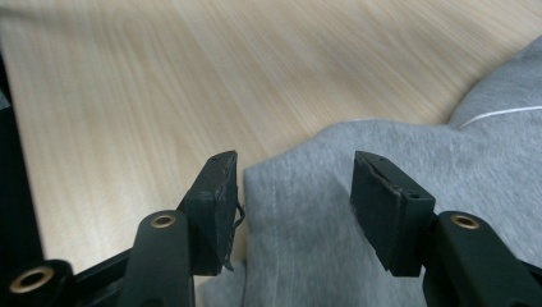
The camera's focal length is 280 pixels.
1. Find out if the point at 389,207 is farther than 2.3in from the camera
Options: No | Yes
Yes
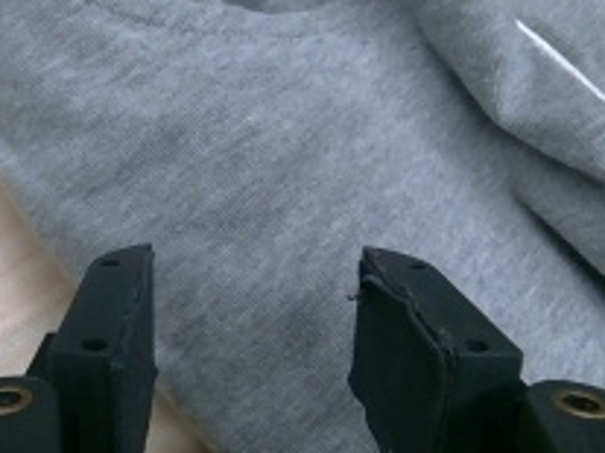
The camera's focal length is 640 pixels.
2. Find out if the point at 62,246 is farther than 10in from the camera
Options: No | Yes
No
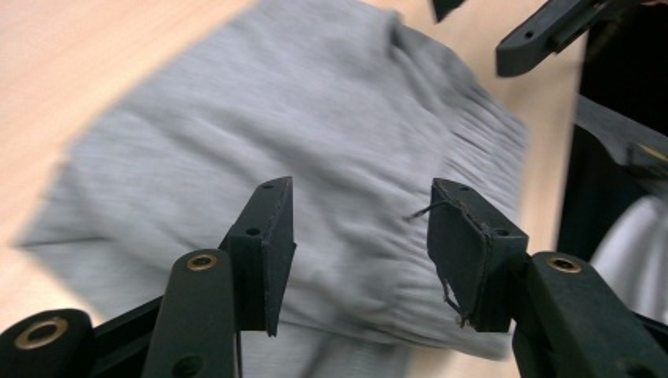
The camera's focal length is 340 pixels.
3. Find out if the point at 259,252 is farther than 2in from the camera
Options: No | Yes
Yes
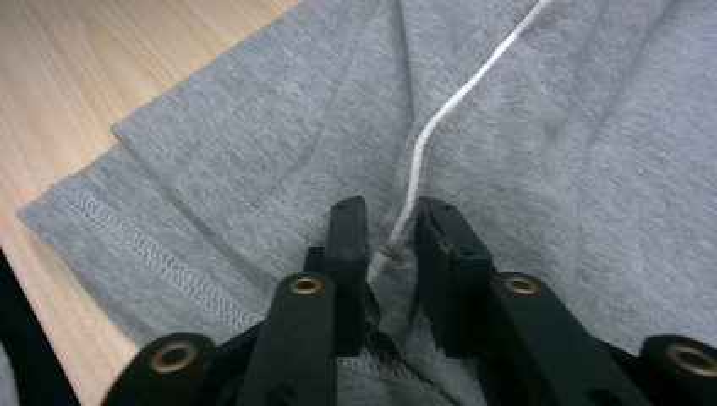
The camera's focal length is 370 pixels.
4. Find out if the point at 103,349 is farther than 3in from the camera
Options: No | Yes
Yes
